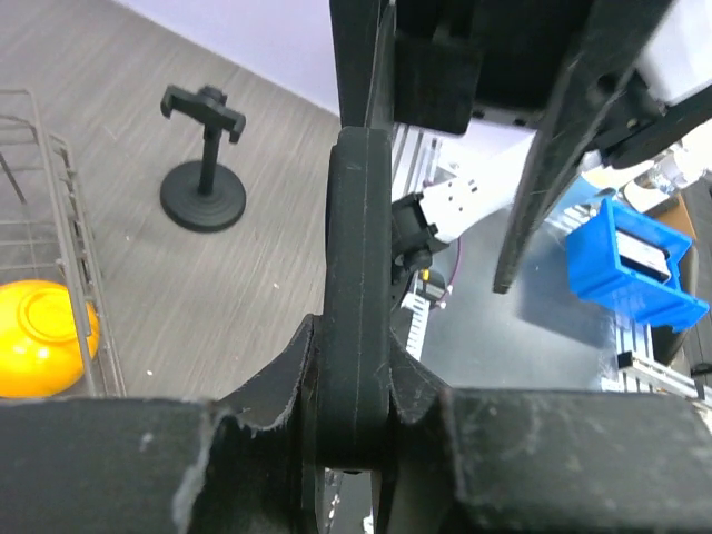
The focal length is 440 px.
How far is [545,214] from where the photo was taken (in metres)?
0.169

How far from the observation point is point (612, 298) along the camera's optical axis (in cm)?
76.8

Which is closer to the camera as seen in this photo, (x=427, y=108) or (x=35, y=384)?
(x=427, y=108)

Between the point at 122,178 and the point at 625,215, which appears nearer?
the point at 122,178

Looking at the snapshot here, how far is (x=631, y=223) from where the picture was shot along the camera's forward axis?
2.575ft

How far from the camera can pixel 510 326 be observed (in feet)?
2.323

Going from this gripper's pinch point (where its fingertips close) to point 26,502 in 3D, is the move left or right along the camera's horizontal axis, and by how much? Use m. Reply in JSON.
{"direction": "left", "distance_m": 0.019}

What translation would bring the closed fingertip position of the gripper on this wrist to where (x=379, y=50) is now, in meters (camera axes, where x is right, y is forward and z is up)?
(0.012, 0.011, 0.099)

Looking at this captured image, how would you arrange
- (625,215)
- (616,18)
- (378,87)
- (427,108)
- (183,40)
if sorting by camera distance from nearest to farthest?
1. (616,18)
2. (378,87)
3. (427,108)
4. (183,40)
5. (625,215)

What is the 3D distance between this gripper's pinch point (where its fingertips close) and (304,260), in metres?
0.478

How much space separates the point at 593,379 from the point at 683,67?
20.84 inches

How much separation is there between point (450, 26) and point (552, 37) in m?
0.041

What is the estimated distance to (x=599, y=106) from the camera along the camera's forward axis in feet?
0.486

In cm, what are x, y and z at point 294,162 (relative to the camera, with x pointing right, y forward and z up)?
(-9.9, 68.8, 16.8)

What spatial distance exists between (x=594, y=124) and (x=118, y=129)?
626mm

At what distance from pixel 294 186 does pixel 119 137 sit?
0.248m

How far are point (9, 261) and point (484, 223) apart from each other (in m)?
0.693

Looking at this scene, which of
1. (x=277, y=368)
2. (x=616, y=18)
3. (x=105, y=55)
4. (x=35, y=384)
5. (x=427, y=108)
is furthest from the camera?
(x=105, y=55)

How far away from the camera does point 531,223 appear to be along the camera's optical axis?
16.3 cm

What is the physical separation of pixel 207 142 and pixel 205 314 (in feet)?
0.671

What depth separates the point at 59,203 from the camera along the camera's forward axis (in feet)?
1.009

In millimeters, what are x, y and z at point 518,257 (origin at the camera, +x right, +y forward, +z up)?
(62, 168, 5)

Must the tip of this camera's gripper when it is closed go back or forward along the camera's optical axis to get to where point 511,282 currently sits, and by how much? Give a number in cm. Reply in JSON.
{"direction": "forward", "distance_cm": 2.4}

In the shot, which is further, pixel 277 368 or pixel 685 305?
pixel 685 305

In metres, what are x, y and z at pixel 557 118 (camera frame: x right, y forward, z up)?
(0.070, 0.152, 0.053)

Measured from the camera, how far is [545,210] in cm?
16.6

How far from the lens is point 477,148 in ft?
2.668
